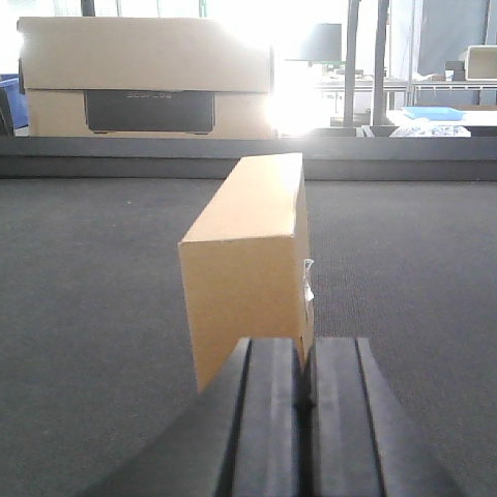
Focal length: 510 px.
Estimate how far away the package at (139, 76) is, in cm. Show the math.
Physical size ≈ 45.3 cm
Opposite edges: (23, 76), (272, 78)
Size in pixels = sqrt((272 - 23)^2 + (78 - 76)^2) = 249 px
Depth = focal length * physical size / size in pixels = 510 * 45.3 / 249 = 92.8 cm
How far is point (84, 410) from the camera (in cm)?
35.9
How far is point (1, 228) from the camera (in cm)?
72.1
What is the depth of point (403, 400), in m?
0.36
